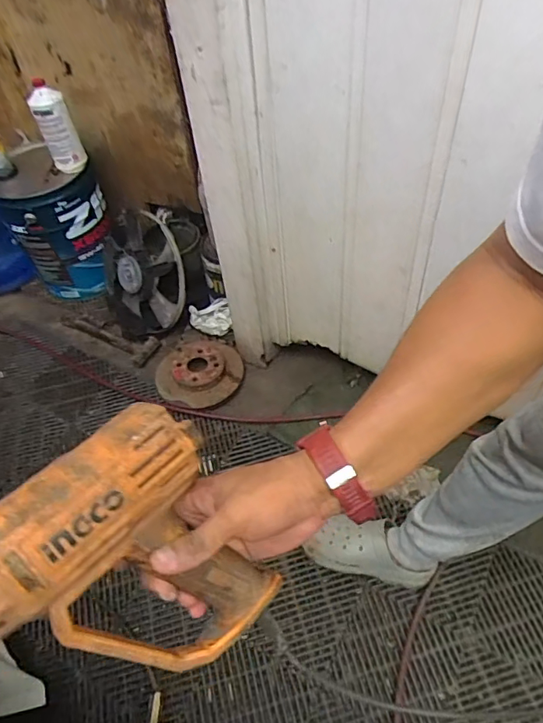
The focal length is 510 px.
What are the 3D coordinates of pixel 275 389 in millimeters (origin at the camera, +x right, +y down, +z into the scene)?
(9, 75, 1339)

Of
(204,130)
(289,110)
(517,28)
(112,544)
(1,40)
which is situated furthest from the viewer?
(1,40)

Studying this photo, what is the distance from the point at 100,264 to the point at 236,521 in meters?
1.30

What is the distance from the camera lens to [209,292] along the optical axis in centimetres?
143.2

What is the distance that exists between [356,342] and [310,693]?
2.392ft

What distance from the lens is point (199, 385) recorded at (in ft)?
4.33

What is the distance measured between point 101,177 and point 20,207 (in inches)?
9.04

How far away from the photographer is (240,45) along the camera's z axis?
0.80 meters

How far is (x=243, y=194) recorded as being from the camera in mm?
968

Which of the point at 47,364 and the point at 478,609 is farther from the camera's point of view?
the point at 47,364

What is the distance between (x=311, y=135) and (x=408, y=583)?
2.785 ft

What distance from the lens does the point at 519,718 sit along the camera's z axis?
0.88 m

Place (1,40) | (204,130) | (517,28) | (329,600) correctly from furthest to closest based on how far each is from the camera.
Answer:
(1,40), (329,600), (204,130), (517,28)

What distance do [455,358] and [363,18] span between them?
56.1 centimetres

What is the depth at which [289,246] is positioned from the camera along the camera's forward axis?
41.71 inches

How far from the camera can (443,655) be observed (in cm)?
93.6

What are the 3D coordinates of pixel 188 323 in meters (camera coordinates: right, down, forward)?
(-0.238, -0.110, 1.454)

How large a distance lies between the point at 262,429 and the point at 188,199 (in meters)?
0.71

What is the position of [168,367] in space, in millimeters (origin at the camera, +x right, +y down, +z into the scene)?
(-278, 16, 1365)

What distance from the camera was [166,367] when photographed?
1.36 m

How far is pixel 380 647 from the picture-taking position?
0.95 meters

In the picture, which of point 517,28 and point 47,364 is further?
point 47,364

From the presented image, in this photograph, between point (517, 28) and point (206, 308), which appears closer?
point (517, 28)
